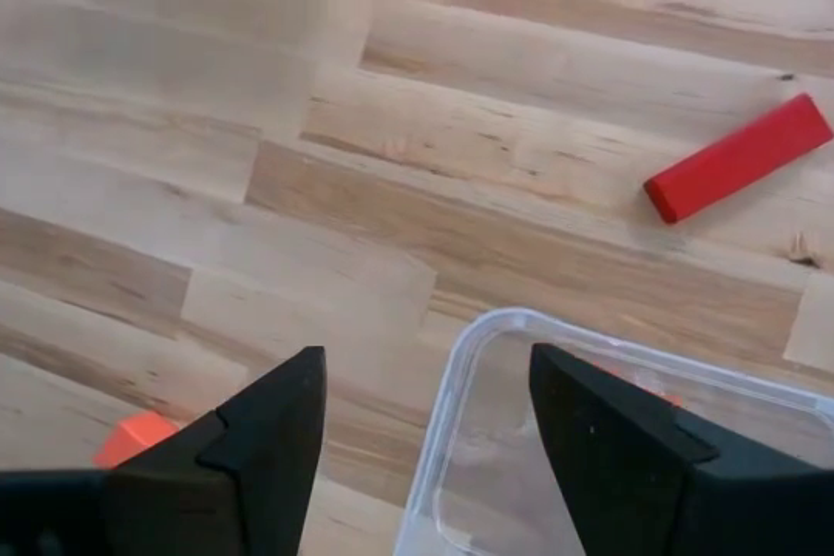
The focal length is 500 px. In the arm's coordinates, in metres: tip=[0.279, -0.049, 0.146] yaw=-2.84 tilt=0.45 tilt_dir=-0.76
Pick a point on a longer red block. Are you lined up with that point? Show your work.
Longer red block: pixel (789, 130)
Where the gripper would land: (477, 324)
Offset right in the image ≈ 0.142 m
Offset up in the image ≈ 0.093 m
Image right, in the arm's axes = (cos(yaw), sin(yaw)) = (cos(-2.84), sin(-2.84)) = (-0.955, -0.297)
Image up, in the arm's axes = (-sin(yaw), cos(yaw)) = (0.297, -0.955)
Move = offset right × image right + offset up × image up = 0.142 × (-0.955, -0.297) + 0.093 × (0.297, -0.955) = (-0.108, -0.131) m
New position = tip + move = (0.279, -0.049) + (-0.108, -0.131) = (0.171, -0.180) m
Distance to move = √((-0.108)² + (-0.131)²) = 0.170 m
Lined up (within 0.02 m)? 0.170 ≥ 0.02, so no
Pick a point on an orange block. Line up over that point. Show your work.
Orange block: pixel (141, 430)
Where the gripper would land: (477, 324)
Offset right in the image ≈ -0.178 m
Offset up in the image ≈ -0.059 m
Image right, in the arm's axes = (cos(yaw), sin(yaw)) = (cos(-2.84), sin(-2.84)) = (-0.955, -0.297)
Image up, in the arm's axes = (-sin(yaw), cos(yaw)) = (0.297, -0.955)
Move = offset right × image right + offset up × image up = -0.178 × (-0.955, -0.297) + (-0.059) × (0.297, -0.955) = (0.152, 0.109) m
New position = tip + move = (0.279, -0.049) + (0.152, 0.109) = (0.431, 0.060) m
Distance to move = √(0.152² + 0.109²) = 0.187 m
Lined up to begin with (within 0.02 m)? 0.187 ≥ 0.02, so no
